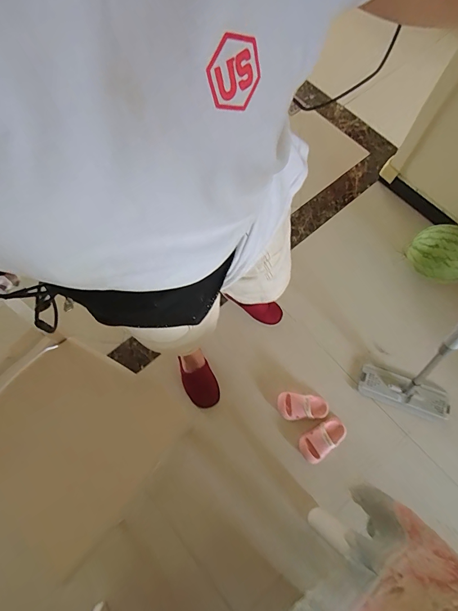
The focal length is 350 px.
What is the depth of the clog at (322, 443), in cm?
120.6
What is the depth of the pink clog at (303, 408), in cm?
124.6
